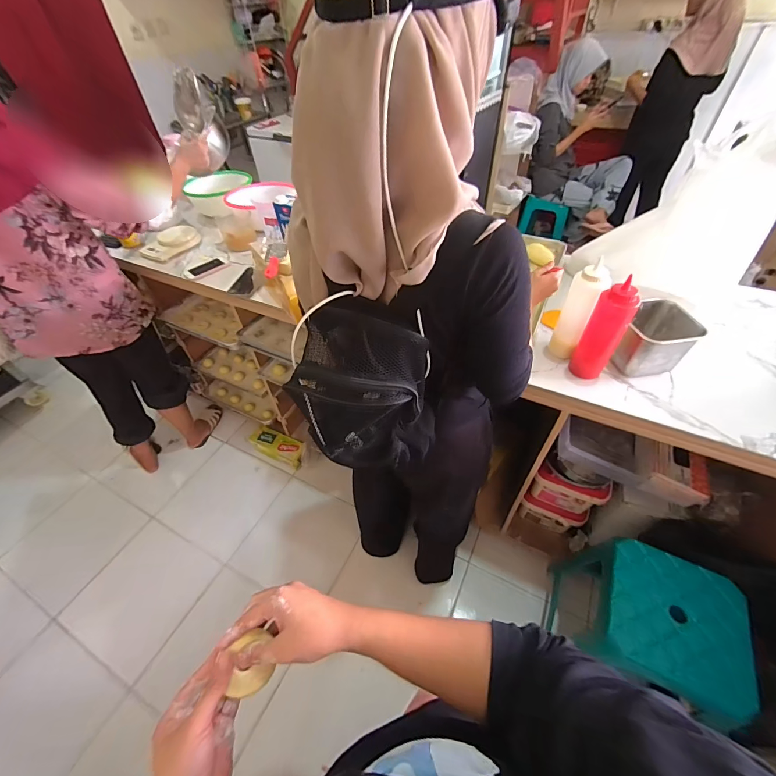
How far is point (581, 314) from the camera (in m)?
0.705
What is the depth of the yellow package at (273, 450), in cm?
161.8
